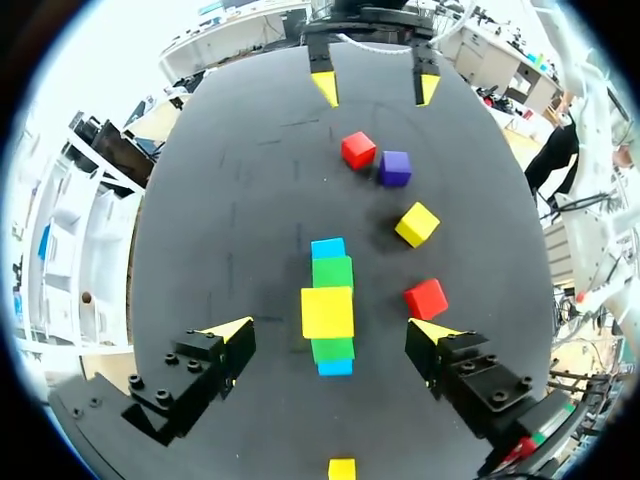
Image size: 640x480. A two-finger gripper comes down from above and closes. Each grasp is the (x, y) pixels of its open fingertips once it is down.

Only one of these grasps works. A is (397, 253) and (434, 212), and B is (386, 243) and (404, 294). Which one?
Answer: A

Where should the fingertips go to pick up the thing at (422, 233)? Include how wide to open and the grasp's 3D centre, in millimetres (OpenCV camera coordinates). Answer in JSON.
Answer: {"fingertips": [[406, 205], [428, 250]], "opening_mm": 56, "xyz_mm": [96, -19, 217]}

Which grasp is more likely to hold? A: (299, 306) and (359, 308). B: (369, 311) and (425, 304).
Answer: A

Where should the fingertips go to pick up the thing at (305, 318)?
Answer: [[294, 311], [364, 310]]

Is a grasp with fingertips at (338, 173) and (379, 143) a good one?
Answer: Yes

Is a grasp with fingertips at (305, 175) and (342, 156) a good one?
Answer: No

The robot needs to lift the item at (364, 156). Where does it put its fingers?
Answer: [[334, 171], [378, 142]]

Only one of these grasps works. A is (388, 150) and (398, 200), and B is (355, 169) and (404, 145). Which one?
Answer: A

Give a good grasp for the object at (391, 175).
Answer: [[372, 172], [413, 174]]

